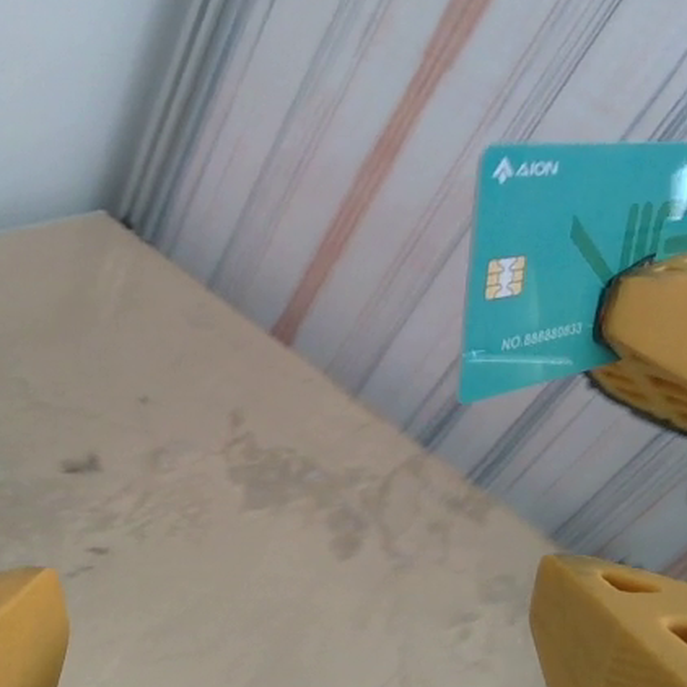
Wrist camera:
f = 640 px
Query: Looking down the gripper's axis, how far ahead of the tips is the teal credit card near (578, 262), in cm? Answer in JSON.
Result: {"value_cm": 7.0}
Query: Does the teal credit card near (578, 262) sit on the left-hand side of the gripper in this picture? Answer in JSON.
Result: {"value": false}
